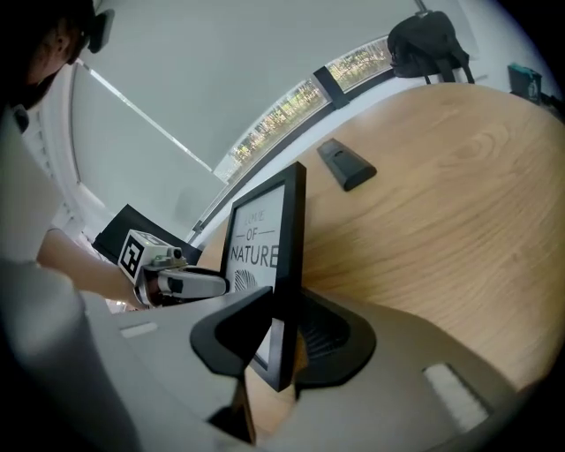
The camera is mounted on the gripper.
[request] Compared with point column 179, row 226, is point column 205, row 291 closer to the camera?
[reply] yes
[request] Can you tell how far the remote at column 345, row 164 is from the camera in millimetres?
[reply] about 181 millimetres
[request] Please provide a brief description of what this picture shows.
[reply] A gripper holds a black-framed sign bearing the word "NATURE" at a wooden table, with a second gripper and a person at the left and windows in the background.
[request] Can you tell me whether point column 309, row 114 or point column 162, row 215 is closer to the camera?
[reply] point column 309, row 114
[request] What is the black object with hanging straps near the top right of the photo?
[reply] It is a backpack.
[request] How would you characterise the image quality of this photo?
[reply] Slightly soft, with strong wide-angle distortion.
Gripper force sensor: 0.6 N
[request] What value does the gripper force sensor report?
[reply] The gripper force sensor reports 0.6 N.
